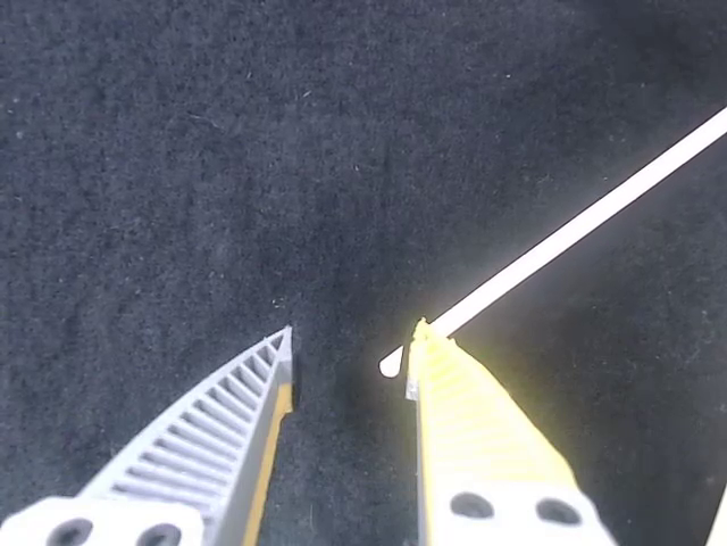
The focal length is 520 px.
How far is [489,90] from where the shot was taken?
0.154 meters

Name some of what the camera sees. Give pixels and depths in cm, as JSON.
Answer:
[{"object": "single chopstick", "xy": [568, 233], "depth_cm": 15.2}]

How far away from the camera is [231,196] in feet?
0.489

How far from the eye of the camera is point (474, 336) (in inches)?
5.89

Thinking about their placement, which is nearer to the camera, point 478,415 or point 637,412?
point 478,415

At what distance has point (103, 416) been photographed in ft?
0.472

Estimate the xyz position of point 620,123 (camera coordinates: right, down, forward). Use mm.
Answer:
(80, -42, 154)

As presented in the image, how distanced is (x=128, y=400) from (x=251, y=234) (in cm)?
5.7

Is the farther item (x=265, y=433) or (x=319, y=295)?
(x=319, y=295)

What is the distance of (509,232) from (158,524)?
117 millimetres

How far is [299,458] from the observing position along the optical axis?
0.146 meters

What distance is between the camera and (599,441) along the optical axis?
0.487 ft

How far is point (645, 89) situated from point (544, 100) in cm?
3.1

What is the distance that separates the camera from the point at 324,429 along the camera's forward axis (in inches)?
5.79

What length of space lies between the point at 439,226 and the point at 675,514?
10.7 centimetres

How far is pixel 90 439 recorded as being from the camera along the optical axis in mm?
143

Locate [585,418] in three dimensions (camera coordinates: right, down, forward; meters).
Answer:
(0.067, 0.043, 0.149)
